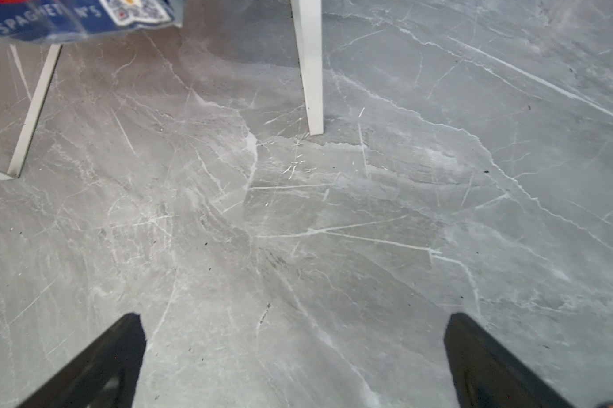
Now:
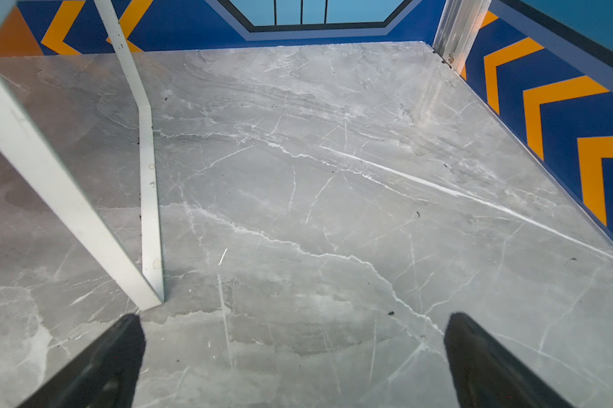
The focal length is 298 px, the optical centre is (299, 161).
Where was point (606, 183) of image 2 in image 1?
out of view
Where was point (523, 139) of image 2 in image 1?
out of view
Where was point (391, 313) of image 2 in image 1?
[486, 171]
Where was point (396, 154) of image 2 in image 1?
[521, 53]
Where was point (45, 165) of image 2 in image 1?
[313, 22]
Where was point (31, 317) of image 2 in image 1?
[243, 126]
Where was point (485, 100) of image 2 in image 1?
out of view
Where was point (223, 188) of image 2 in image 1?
[361, 62]
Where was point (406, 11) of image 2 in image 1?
out of view
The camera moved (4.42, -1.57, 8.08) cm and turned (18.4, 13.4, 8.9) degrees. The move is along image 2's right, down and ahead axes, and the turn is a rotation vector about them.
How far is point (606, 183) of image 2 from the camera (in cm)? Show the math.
Match in image 1: out of view, so can't triangulate
Estimated depth ≈ 27.9 cm
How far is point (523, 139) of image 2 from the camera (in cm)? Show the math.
Match in image 1: out of view, so can't triangulate
Estimated depth ≈ 36.8 cm
